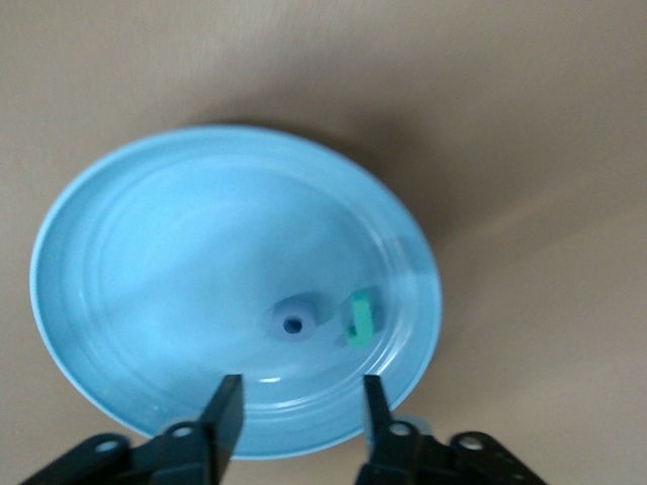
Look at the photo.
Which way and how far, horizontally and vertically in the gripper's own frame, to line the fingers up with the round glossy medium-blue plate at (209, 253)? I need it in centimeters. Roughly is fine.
5 to the left, then 6 up
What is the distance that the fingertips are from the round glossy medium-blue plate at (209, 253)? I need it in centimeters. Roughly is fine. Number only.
8
